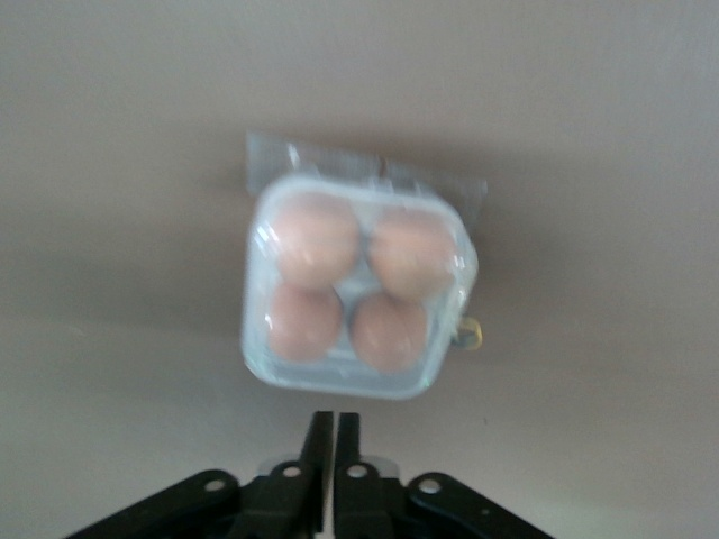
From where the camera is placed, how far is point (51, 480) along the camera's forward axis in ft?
1.037

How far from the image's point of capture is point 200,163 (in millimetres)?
224

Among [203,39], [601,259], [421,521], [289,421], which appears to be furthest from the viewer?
[289,421]

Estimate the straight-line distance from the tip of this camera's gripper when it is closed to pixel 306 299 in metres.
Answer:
0.072

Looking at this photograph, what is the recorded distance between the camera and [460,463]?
34.1 cm

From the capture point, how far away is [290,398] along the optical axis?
0.298 meters

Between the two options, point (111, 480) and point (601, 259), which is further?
point (111, 480)

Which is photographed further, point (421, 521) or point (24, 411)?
point (24, 411)

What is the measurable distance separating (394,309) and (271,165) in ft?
0.322

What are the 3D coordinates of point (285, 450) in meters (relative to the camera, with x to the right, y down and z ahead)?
(-0.057, 0.130, 0.321)

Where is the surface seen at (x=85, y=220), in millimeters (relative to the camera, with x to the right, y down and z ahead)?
(-149, -29, 233)

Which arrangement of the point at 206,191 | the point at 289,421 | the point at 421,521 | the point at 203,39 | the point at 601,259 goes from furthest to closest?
the point at 289,421, the point at 601,259, the point at 206,191, the point at 203,39, the point at 421,521

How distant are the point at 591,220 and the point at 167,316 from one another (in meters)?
0.259

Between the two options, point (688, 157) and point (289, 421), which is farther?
point (289, 421)

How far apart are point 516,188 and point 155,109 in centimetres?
19.2

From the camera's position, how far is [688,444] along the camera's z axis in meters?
0.352

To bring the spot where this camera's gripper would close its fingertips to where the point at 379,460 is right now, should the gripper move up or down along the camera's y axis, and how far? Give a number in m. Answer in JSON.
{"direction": "down", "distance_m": 0.079}

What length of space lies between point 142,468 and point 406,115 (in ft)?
1.006

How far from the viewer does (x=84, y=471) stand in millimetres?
315

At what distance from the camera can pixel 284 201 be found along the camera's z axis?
0.662 ft

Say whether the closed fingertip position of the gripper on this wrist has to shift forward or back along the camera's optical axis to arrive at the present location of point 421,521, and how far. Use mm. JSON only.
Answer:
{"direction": "back", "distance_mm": 60}

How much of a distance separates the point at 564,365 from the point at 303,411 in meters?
0.185

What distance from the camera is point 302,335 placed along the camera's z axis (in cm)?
21.0

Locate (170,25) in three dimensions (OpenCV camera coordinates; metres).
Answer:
(-0.087, -0.113, 0.195)

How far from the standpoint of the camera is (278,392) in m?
0.295

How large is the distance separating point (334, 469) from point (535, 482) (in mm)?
291

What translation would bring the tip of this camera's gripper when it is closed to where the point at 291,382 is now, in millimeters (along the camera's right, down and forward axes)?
(-30, -2, 80)
